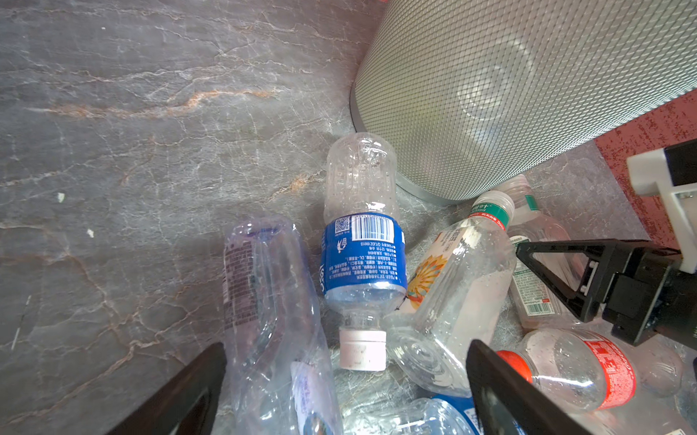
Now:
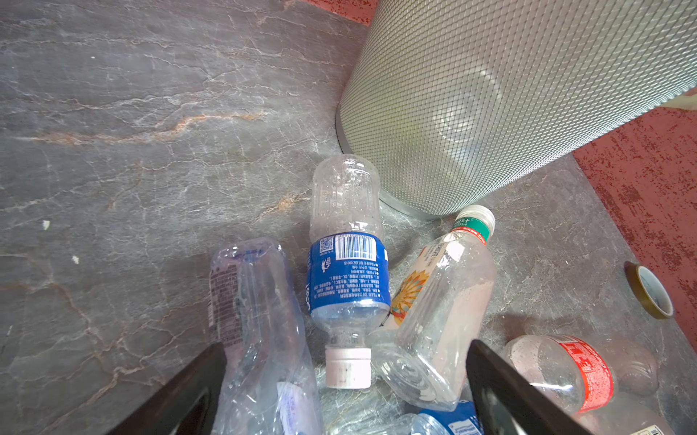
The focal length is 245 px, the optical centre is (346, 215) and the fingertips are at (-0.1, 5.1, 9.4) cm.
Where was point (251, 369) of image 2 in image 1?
[266, 348]
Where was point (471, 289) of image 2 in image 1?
[490, 275]
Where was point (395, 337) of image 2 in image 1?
[412, 321]
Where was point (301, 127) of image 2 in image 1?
[314, 105]
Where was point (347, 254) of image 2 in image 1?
[364, 235]
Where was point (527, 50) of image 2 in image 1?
[572, 13]
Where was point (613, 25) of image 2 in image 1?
out of view
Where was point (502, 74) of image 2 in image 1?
[540, 41]
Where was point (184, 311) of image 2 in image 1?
[198, 288]
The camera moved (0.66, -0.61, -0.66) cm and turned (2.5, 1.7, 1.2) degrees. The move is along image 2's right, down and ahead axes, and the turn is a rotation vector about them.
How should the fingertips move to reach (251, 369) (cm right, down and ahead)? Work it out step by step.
Match in image 1: (266, 348)
Lens distortion: small
With the camera's turn undone = (266, 348) rotated by (-2.5, -1.7, -1.2) degrees = (259, 365)
Shift in x = 259 - 251 = 8 px, too small to triangulate
Depth ≈ 12.8 cm
Right of the camera ≈ -4.9 cm
Down from the camera ≈ 7.5 cm
From the fingertips = (right, down, depth) - fingertips = (-4.9, 7.5, 12.8) - (-0.1, 5.1, 9.4) = (-4.8, 2.4, 3.4) cm
Would the fingertips close on that exact spot? no
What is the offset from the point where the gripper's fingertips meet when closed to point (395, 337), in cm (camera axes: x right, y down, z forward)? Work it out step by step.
Match in image 1: (412, 321)
Lens distortion: small
With the camera's turn undone = (412, 321) rotated by (-2.5, -1.7, -1.2) degrees = (408, 332)
Shift in x = 408 - 395 = 13 px
Pixels from centre = 408 - 346 = 62 px
Depth = (focal length × move right - pixels from centre × move ahead) / shift = (245 × 0.66 - 62 × (-0.66)) / 13 = (161.7 - (-40.92)) / 13 = 202.62 / 13 = 15.6 cm
Right of the camera ≈ 3.1 cm
Down from the camera ≈ 7.3 cm
From the fingertips = (right, down, depth) - fingertips = (3.1, 7.3, 15.6) - (-0.1, 5.1, 9.4) = (3.2, 2.2, 6.2) cm
Would the fingertips close on that exact spot? no
